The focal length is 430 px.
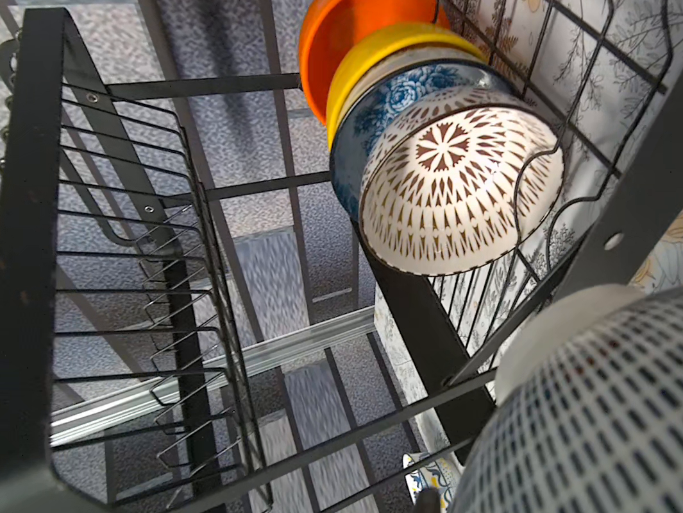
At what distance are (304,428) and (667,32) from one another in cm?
75.2

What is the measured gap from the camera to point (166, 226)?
427mm

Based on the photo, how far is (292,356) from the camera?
86.0 cm

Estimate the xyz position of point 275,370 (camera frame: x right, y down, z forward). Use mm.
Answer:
(-110, 197, 849)

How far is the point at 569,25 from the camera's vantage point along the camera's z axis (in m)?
0.196

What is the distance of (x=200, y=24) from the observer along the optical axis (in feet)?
1.461

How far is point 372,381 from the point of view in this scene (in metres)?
0.823

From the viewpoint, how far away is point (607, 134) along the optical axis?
0.620ft

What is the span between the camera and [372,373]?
83.2 cm

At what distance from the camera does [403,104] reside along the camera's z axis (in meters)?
0.208

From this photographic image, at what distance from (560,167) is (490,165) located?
51 millimetres

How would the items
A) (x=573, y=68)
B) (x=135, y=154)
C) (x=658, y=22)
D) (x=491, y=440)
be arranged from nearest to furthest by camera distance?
1. (x=491, y=440)
2. (x=658, y=22)
3. (x=573, y=68)
4. (x=135, y=154)

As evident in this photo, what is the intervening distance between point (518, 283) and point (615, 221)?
0.183 metres

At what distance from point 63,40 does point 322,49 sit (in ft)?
0.443

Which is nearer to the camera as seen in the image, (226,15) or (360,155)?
(360,155)

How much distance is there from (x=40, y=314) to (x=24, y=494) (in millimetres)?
54

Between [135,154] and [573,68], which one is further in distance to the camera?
[135,154]

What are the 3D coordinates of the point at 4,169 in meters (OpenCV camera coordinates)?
(-0.128, -0.032, 0.214)

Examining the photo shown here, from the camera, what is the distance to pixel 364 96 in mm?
220

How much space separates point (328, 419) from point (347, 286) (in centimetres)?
22.2

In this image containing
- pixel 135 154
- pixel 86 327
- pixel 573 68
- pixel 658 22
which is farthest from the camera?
pixel 86 327

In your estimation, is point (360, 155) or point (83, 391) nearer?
point (360, 155)

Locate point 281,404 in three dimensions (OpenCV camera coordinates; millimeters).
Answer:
(-94, 245, 810)
